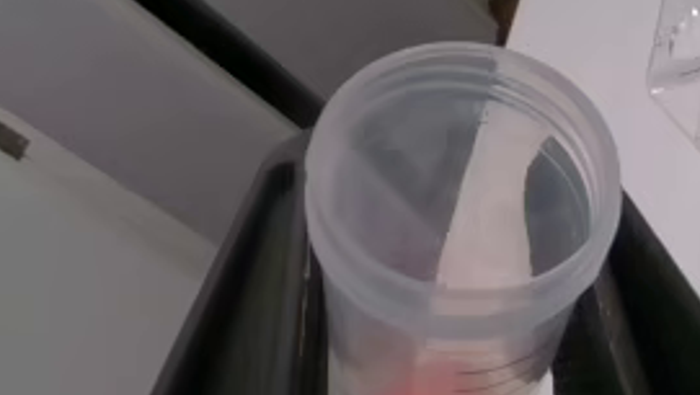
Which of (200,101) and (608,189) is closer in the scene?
(608,189)

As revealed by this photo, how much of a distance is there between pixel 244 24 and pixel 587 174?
1.478m

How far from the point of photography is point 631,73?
446mm

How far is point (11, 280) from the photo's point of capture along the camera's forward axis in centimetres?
84.2

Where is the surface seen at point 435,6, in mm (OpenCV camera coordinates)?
(180, -405, 1771)

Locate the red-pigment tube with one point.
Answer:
[455,293]

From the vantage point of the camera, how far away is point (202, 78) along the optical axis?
3.498 feet

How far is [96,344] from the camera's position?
0.899m

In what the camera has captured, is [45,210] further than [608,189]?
Yes

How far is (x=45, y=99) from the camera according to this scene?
1.015 metres

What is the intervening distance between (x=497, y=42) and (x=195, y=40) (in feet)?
2.326

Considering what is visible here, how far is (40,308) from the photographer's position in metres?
0.864

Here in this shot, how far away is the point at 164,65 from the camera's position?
1.044 m

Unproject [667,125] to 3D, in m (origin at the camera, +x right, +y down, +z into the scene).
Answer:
(0.154, -0.035, 0.405)

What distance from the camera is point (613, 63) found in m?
0.461

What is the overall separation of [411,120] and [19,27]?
97.6cm

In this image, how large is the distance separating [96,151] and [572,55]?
0.727 metres
